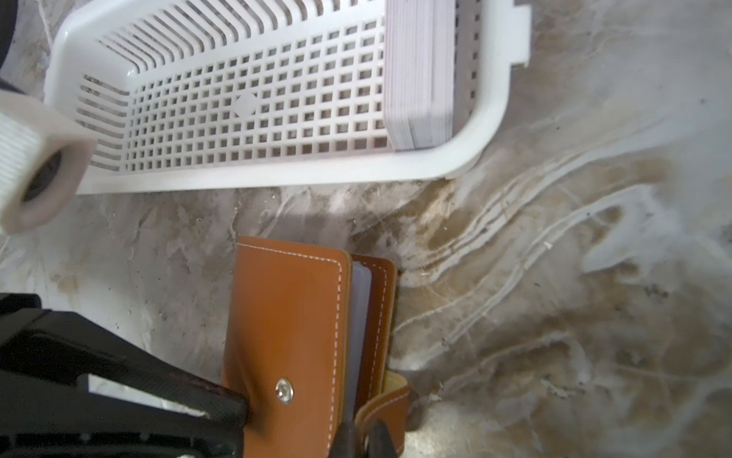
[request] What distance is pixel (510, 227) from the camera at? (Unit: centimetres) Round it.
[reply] About 12 centimetres from the camera.
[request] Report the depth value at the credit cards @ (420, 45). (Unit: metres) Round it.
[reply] Estimated at 0.09 metres.
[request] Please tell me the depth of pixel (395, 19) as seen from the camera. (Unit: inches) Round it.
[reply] That's 4 inches.
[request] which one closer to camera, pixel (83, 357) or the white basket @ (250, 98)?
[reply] It's pixel (83, 357).
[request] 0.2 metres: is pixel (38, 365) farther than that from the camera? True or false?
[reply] false
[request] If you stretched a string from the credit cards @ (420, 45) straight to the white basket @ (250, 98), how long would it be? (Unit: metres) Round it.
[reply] Roughly 0.13 metres in a straight line.
